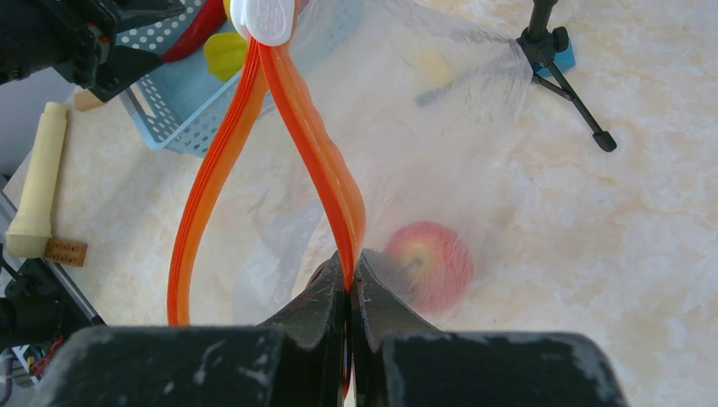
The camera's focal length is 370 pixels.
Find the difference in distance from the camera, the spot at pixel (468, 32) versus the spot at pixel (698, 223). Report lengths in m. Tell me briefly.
I'd say 0.088 metres.
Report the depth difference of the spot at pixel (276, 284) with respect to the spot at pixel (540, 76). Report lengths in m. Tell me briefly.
That's about 0.064 metres.
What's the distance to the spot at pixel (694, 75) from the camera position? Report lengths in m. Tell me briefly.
That's 0.345 metres.
